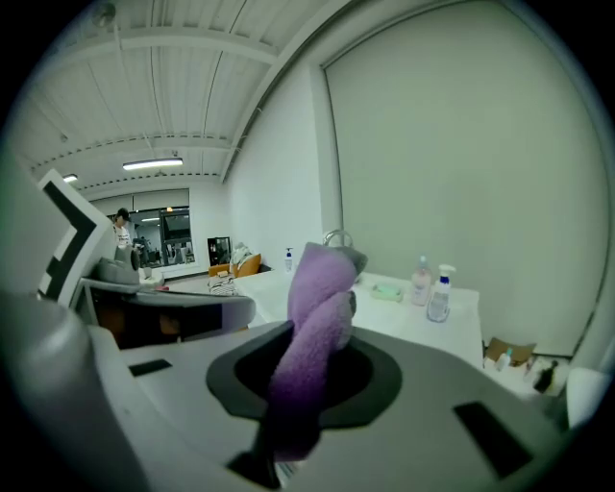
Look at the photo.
- What's the spatial distance between point (226, 245) and the rolled purple towel at (321, 278) in cm? No need to be exact. Say it as you would aloud.
- Four hundred seven centimetres
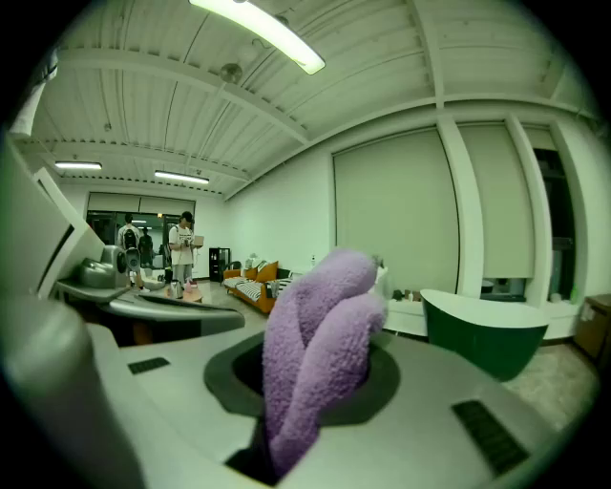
- What's the spatial distance between point (311, 295) and point (206, 223) in cm? No need to be exact. Say it as you would aloud.
- Five hundred seven centimetres
